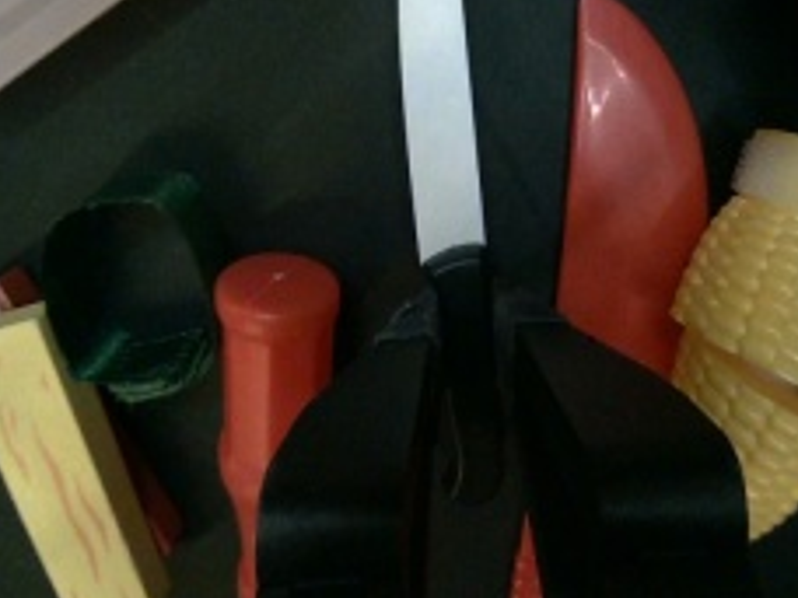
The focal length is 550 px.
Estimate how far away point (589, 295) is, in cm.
13.8
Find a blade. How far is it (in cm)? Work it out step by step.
Pixel: (442, 145)
Edge pixels: (400, 31), (462, 25)
Apparent span = √((462 - 400)² + (31 - 25)²) = 62 px
Actual span ≈ 1.4 cm
Distance = focal length × actual span / apparent span = 550 × 1.4 / 62 = 12.4 cm
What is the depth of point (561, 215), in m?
0.137
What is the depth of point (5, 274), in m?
0.136
